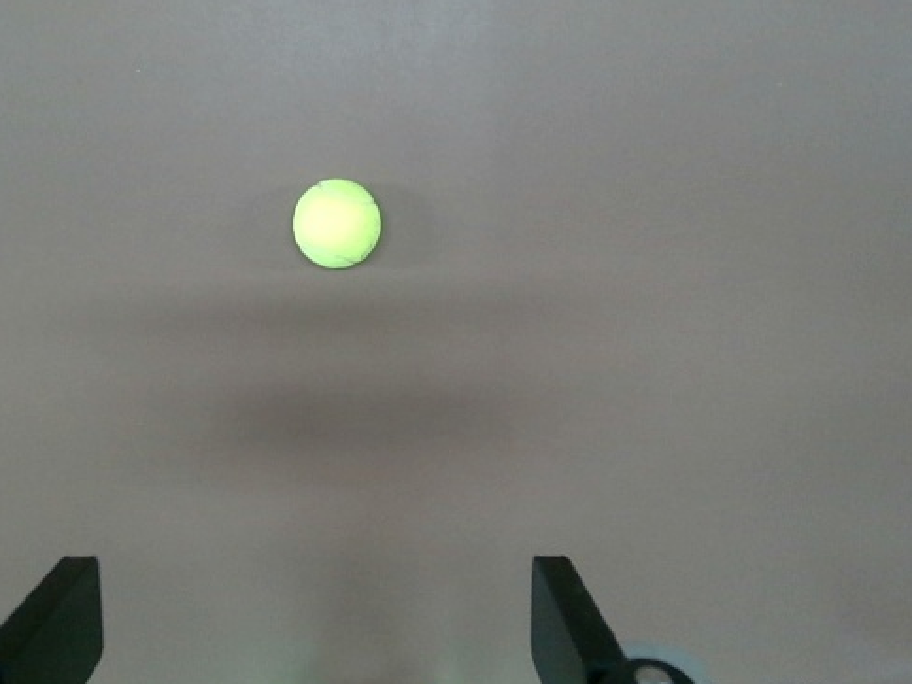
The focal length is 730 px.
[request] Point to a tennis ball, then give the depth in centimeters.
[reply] (335, 227), 53 cm
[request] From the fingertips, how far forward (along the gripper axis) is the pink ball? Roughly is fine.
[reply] I don't see any pink ball in this image.
